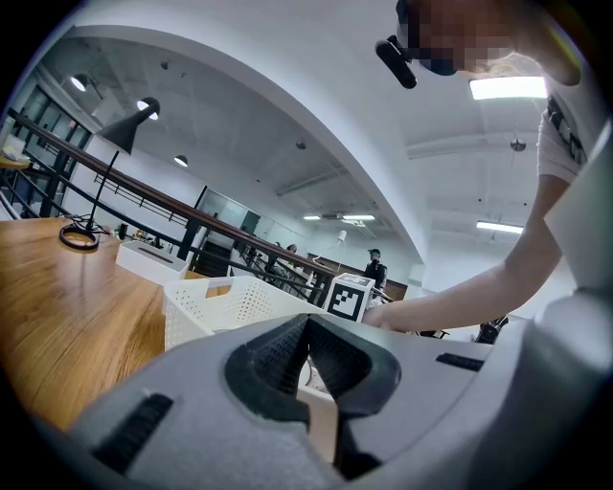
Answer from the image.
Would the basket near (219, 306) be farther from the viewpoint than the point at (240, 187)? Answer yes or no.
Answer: no
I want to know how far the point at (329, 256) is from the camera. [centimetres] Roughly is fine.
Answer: Its depth is about 571 centimetres.
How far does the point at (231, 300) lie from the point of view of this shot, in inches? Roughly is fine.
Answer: About 11 inches.
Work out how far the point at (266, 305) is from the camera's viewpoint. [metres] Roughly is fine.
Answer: Around 0.34 metres.
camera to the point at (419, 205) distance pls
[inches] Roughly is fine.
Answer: 104 inches from the camera.
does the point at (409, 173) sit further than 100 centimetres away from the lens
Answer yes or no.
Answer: yes
